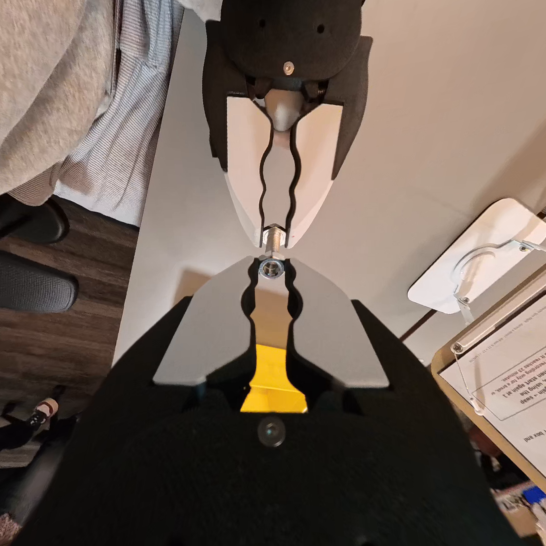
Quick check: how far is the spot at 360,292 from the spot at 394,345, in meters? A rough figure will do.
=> about 0.39 meters
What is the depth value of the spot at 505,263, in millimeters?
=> about 441 millimeters
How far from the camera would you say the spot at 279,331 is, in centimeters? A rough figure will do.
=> about 48 centimeters
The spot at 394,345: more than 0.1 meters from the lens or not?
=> nope
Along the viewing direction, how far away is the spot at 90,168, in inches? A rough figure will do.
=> about 13 inches
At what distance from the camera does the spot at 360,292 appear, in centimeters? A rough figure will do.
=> about 45 centimeters
